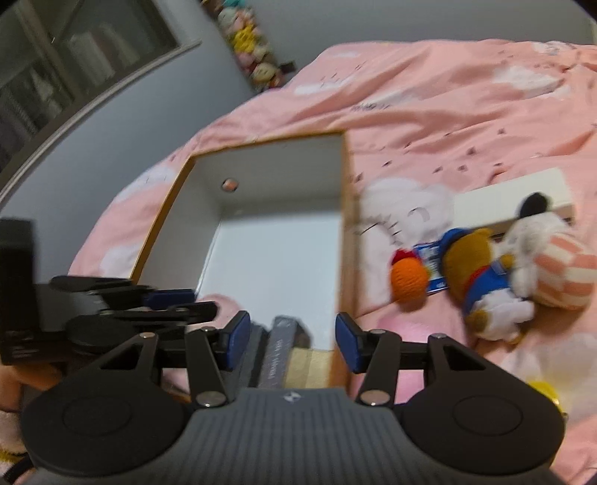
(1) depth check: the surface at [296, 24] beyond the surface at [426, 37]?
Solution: yes
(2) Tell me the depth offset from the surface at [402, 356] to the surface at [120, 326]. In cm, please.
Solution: The surface at [120, 326] is farther from the camera than the surface at [402, 356] by 6.0 cm.
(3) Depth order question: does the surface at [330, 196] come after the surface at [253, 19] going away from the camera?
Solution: no
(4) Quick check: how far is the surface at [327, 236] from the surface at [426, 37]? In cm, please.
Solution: The distance separating the surface at [327, 236] and the surface at [426, 37] is roughly 184.9 cm.
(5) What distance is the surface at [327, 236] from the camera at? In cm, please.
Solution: As far as I can tell, the surface at [327, 236] is 36.2 cm from the camera.
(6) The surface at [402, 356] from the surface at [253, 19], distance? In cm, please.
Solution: From the surface at [402, 356] to the surface at [253, 19] it is 223.5 cm.
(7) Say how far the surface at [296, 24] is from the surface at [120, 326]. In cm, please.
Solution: The real-world distance between the surface at [296, 24] and the surface at [120, 326] is approximately 215.1 cm.
